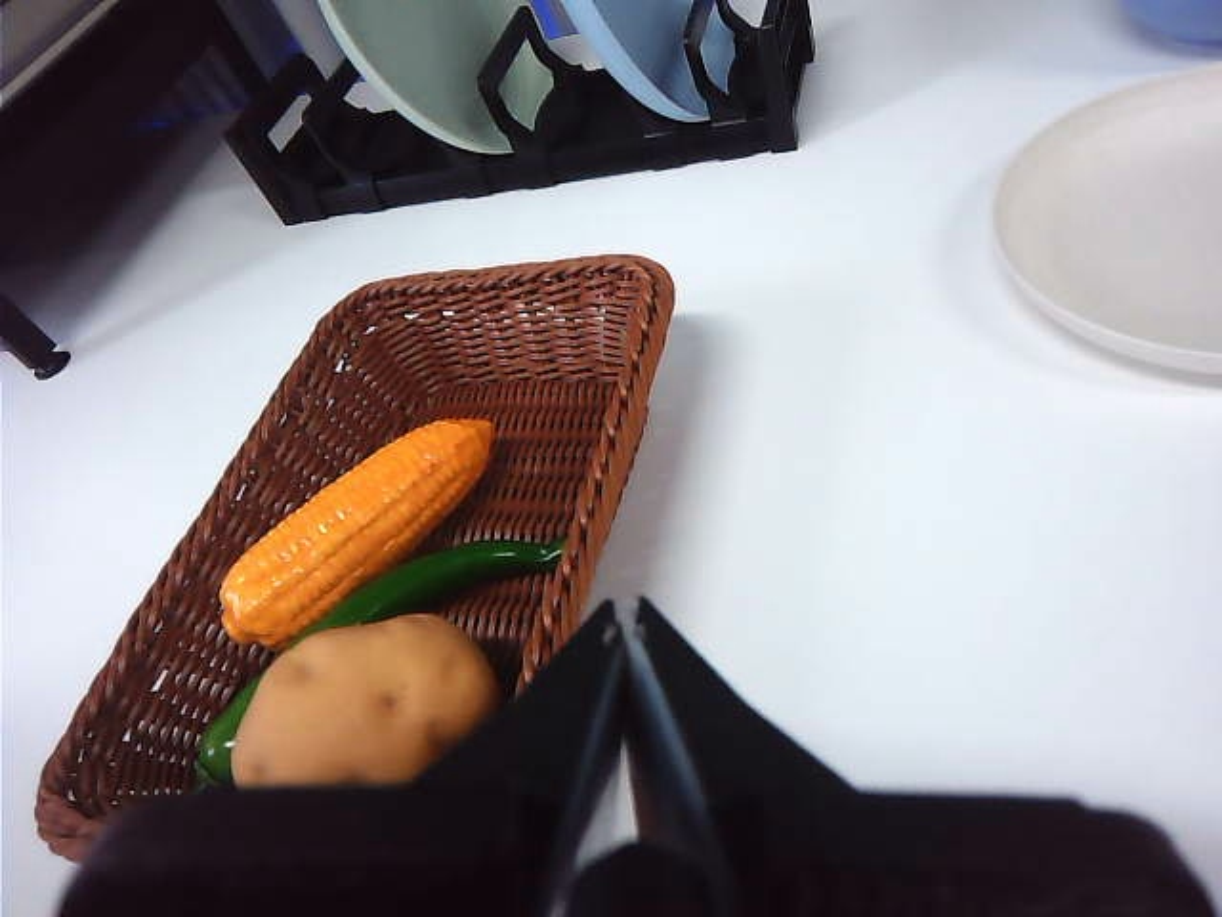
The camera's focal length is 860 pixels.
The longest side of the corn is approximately 0.14 meters.
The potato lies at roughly 0.29 meters from the camera.
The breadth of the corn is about 0.04 meters.
